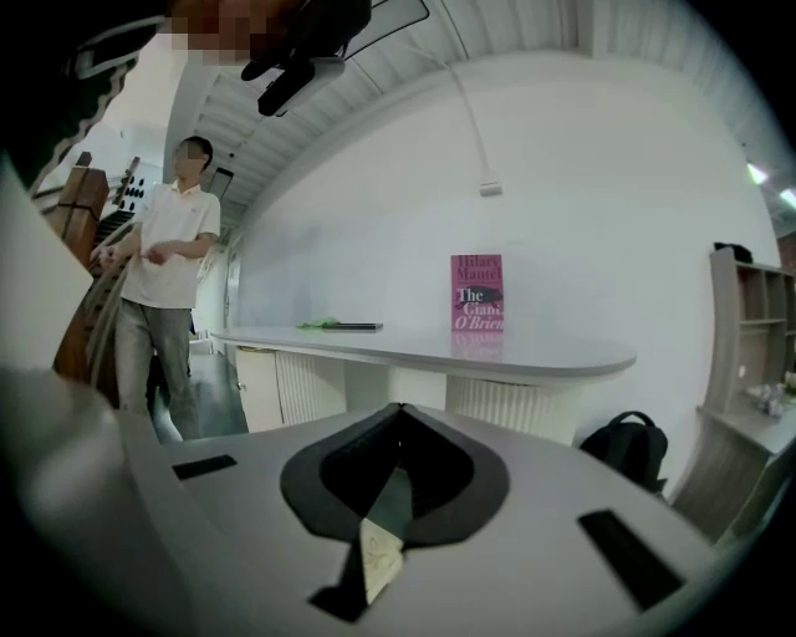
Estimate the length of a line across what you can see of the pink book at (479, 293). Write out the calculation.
True size ≈ 15.2 cm
Edges: (452, 294), (503, 293)
Size in the image = √((503 - 452)² + (294 - 293)²) = 51 px
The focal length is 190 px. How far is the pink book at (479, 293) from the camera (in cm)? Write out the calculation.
Distance = focal length · true size / size in the image = 190 · 15.2 / 51 = 56.6 cm
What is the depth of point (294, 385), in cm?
48.2
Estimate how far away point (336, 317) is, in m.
1.003
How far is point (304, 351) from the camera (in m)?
0.312
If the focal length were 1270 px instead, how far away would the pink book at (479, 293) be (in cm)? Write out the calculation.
Distance = focal length · true size / size in the image = 1270 · 15.2 / 51 = 378.5 cm
